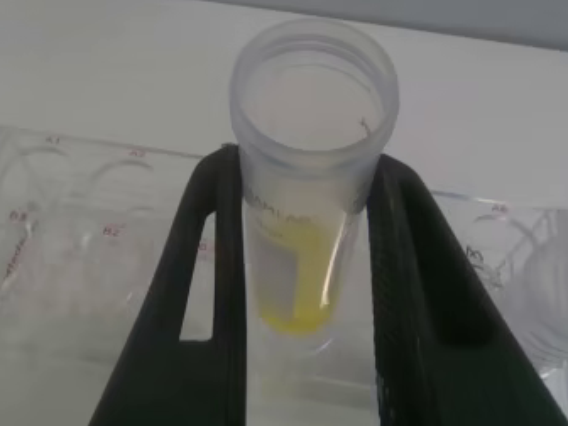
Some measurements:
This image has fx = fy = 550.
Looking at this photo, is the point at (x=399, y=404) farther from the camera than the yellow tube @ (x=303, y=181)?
No.
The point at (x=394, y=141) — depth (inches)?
12.8 in.
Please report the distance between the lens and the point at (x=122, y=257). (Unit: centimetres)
26.8 cm.
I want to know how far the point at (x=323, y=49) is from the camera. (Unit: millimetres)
108 mm.
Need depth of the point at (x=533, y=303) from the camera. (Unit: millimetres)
155 mm.
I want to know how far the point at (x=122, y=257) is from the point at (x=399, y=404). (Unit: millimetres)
209 mm.
